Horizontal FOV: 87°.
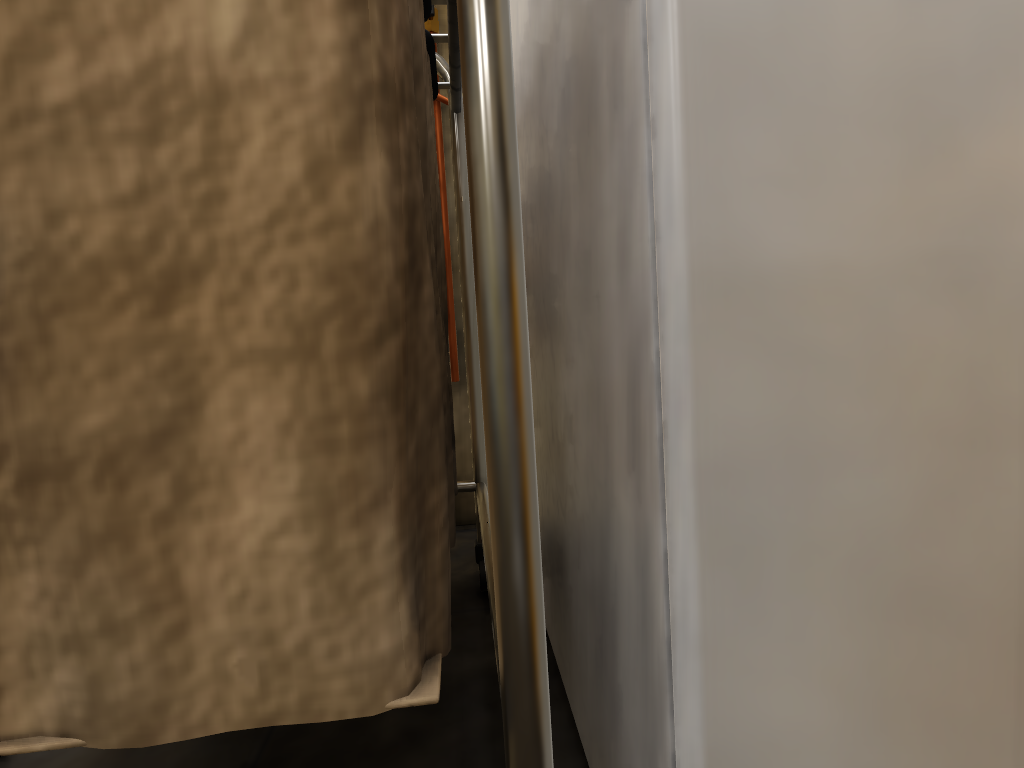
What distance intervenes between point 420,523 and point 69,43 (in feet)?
0.876

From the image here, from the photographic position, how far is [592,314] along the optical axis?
0.319 metres

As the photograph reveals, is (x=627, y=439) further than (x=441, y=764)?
No

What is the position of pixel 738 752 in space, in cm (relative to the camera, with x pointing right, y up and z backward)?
(9.1, -14.9, -21.8)

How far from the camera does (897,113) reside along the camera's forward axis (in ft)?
0.676

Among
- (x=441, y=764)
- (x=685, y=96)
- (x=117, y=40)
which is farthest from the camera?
(x=441, y=764)

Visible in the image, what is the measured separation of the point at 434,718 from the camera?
21.19 inches

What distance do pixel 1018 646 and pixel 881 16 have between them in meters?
0.260

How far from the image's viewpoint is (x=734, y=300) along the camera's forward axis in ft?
0.672

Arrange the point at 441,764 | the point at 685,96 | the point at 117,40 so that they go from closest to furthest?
the point at 685,96
the point at 117,40
the point at 441,764

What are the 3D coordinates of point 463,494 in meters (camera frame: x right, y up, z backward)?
(-0.099, -0.226, -1.107)

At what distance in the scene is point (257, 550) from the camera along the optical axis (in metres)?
0.257

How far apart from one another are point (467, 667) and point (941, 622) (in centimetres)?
51.2

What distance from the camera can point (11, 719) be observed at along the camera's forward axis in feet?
0.840

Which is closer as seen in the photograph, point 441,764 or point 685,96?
point 685,96

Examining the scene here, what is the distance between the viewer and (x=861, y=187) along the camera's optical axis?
20.7 cm

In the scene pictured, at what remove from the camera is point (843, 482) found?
214 mm

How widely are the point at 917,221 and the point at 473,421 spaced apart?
628 mm

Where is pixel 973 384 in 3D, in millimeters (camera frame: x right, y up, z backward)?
(185, 0, -217)

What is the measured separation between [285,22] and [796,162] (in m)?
0.221

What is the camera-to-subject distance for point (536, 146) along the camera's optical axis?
1.561ft

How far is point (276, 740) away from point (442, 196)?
87.6cm

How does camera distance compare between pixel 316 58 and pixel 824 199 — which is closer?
pixel 824 199
